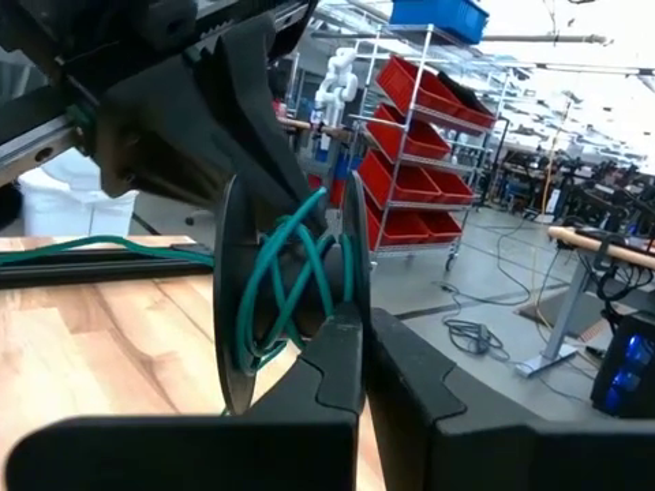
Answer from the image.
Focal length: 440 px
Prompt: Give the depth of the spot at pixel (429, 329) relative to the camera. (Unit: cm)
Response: 261.2 cm

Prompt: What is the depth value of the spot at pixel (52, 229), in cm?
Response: 171.9 cm

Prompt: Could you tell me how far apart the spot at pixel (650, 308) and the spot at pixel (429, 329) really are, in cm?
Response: 108.7 cm

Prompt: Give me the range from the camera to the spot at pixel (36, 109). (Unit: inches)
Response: 5.4 in

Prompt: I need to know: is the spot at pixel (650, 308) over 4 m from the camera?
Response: No

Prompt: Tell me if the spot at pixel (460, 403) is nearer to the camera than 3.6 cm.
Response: No

